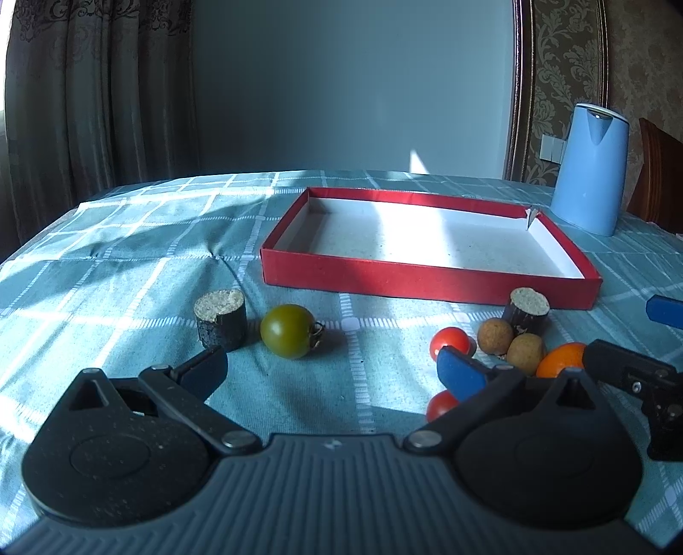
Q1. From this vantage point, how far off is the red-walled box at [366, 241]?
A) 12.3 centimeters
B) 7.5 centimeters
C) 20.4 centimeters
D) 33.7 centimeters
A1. D) 33.7 centimeters

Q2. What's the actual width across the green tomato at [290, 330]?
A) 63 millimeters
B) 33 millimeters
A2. B) 33 millimeters

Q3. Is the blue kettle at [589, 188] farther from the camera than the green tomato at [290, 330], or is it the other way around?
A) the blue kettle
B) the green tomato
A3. A) the blue kettle

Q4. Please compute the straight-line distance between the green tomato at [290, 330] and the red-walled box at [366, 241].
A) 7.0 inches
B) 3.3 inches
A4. A) 7.0 inches

